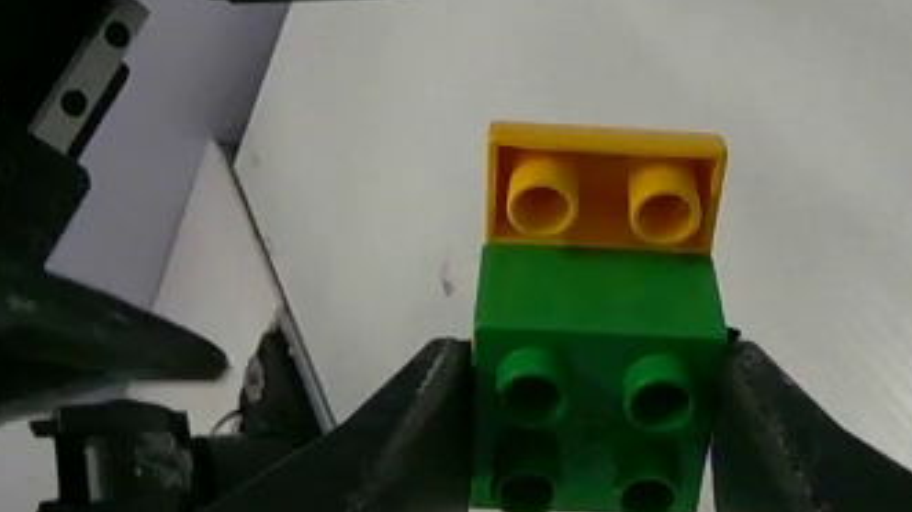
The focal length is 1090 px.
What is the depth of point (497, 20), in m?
0.52
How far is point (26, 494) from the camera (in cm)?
53.3
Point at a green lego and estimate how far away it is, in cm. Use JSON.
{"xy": [596, 342], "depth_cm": 13.3}
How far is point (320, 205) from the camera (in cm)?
66.2
